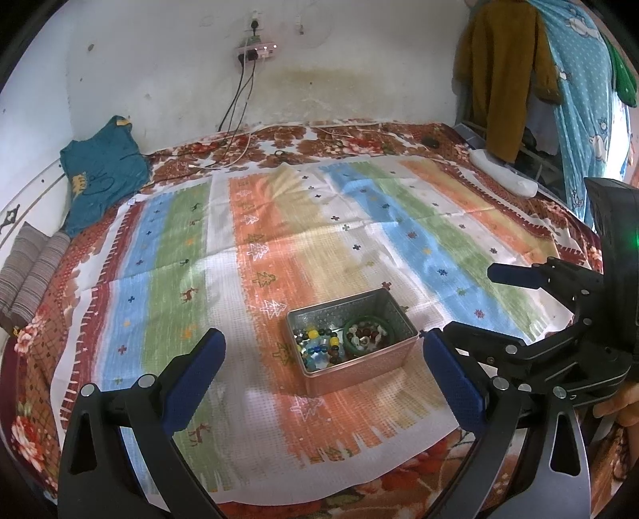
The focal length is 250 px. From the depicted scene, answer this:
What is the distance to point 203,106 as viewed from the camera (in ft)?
2.758

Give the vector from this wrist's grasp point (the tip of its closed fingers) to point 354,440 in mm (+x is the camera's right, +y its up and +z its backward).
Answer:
(33, -154, -80)

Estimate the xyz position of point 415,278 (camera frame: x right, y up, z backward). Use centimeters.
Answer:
(17.2, -2.9, -43.9)

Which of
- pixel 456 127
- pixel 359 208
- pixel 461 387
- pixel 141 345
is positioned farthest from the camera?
pixel 456 127

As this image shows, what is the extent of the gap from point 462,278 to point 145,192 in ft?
3.257

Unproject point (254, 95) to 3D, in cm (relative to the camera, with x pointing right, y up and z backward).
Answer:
(-31.4, 75.8, -88.7)

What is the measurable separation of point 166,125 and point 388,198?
102.4 cm

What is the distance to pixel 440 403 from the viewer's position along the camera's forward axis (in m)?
0.242

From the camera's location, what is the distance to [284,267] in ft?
1.485

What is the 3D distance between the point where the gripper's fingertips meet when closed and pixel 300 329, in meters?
0.209

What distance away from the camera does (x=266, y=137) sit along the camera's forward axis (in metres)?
0.957

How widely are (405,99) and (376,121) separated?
233mm

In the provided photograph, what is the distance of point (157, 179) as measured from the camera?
0.744 metres

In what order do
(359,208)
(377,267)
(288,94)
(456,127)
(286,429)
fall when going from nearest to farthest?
(286,429) → (377,267) → (359,208) → (288,94) → (456,127)

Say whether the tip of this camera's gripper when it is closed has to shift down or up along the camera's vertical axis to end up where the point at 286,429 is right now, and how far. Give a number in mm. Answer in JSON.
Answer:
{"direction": "down", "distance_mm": 155}

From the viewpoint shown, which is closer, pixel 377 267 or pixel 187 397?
pixel 187 397

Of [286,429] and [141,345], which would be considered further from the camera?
[141,345]

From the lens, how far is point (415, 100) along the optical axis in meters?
1.082

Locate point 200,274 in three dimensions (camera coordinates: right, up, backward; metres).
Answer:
(-0.229, -0.021, -0.414)

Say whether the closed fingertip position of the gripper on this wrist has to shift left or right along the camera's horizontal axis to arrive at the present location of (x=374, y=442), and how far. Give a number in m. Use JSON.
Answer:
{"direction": "right", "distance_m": 0.054}

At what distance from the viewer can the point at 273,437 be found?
0.222 metres

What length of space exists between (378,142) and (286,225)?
2.416 feet

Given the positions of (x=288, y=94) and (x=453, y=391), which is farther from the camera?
(x=288, y=94)

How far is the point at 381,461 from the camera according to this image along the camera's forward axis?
18.0 centimetres

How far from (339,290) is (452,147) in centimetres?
110.9

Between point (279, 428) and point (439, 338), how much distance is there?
9.09 inches

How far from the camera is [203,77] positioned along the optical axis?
74.8cm
